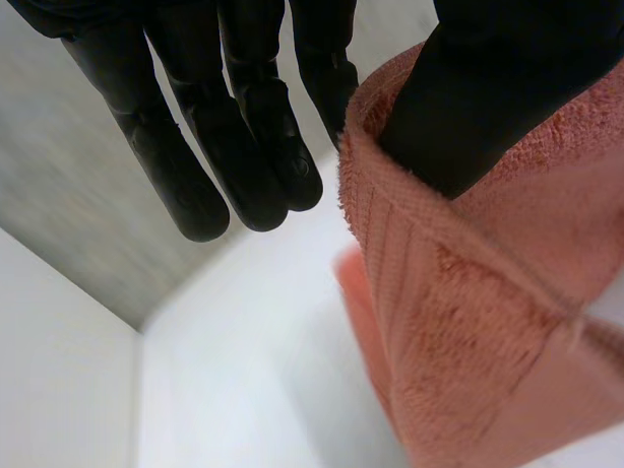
### What's the distance from my viewpoint to the spot at pixel <275, 391>?
A: 8 inches B: 15 inches
B

### Which has more distance from the camera: the spot at pixel <50, 298> or the spot at pixel <47, 350>?
A: the spot at pixel <50, 298> B: the spot at pixel <47, 350>
A

### Along the viewing direction, how far away is the spot at pixel <10, 63>?
A: 41 inches B: 22 inches C: 11 inches D: 6 inches
B

### Please report the distance between the lens and the spot at pixel <132, 240>.
A: 27 inches B: 76 inches C: 45 inches
A

### Work out whether the spot at pixel <207, 275> or the spot at pixel <92, 390> is the more distant one.
A: the spot at pixel <92, 390> B: the spot at pixel <207, 275>
B

### Report the point-to-point distance between the spot at pixel <275, 391> and the spot at pixel <132, 240>.
A: 9 inches B: 29 inches C: 51 inches D: 17 inches
D

